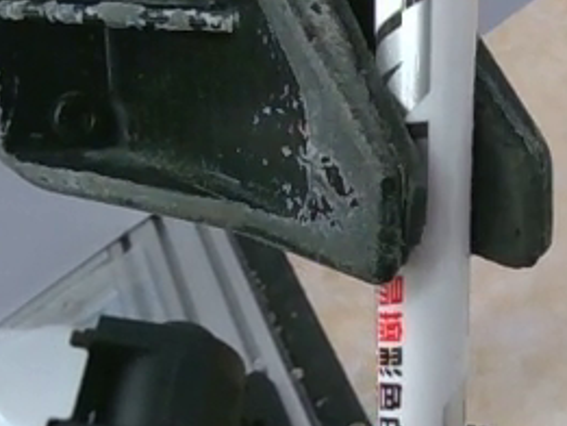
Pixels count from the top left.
lens-to-point (231, 57) distance ... 118 mm
lens-to-point (114, 157) distance ... 147 mm
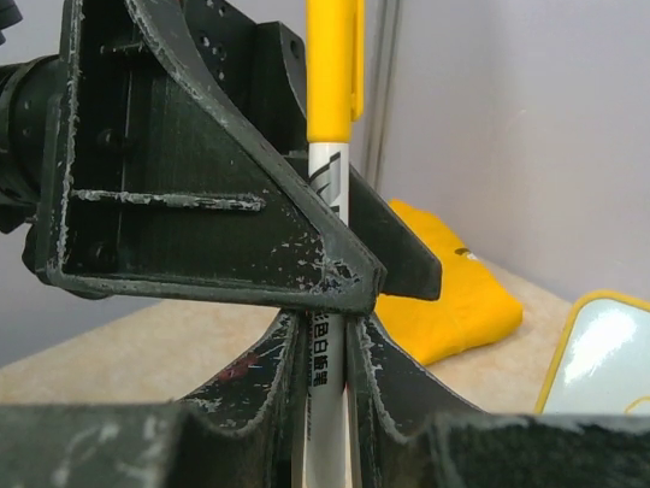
lens-to-point (72, 464) distance ... 32 mm
lens-to-point (118, 394) distance ... 584 mm
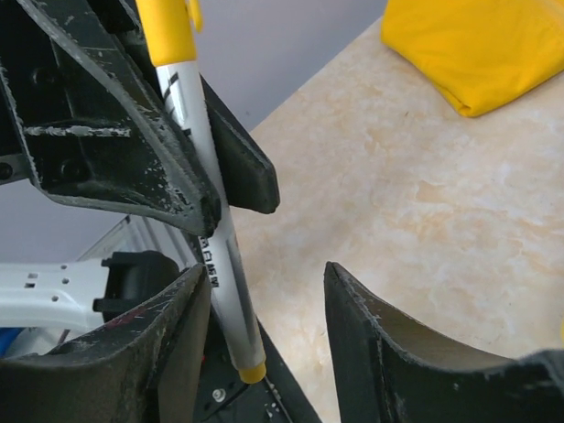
lens-to-point (115, 135) distance ... 117 mm
lens-to-point (497, 300) distance ... 353 mm
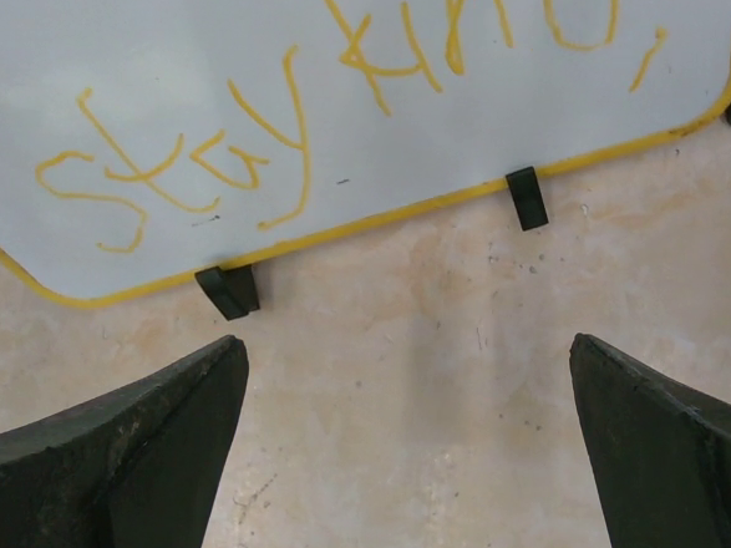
lens-to-point (565, 69) distance ... 206 mm
lens-to-point (425, 125) distance ... 224 mm
